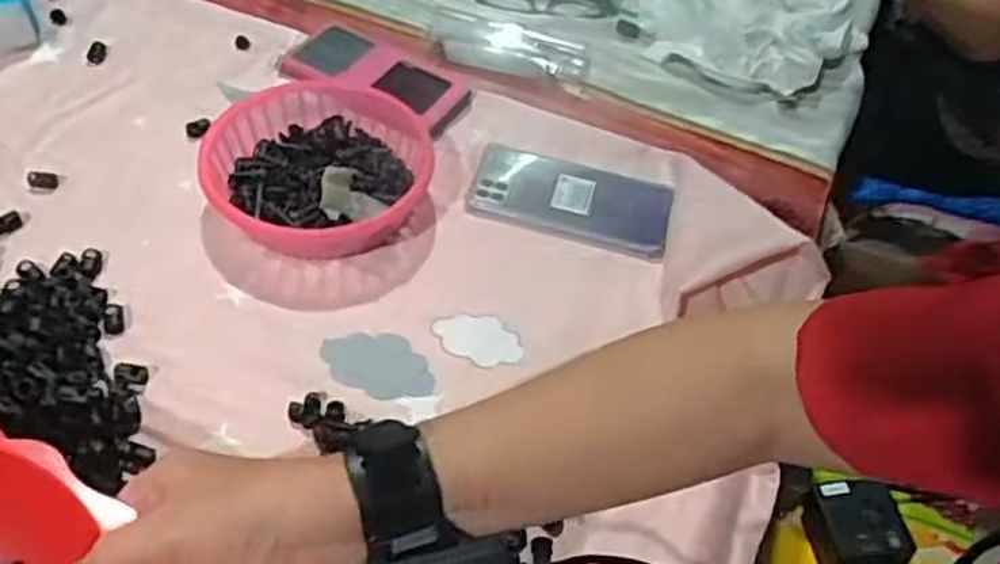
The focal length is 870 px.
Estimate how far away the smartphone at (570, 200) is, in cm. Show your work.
Edges: (473, 176), (667, 224)
Real size across the view ~ 16.2 cm
Size in pixels = sqrt((667 - 473)**2 + (224 - 176)**2) = 200 px
Distance = focal length * real size / size in pixels = 870 * 16.2 / 200 = 70.5 cm
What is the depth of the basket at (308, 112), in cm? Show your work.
Edges: (197, 166), (435, 166)
Real size across the view ~ 18.4 cm
Size in pixels = 435 - 197 = 238 px
Distance = focal length * real size / size in pixels = 870 * 18.4 / 238 = 67.3 cm
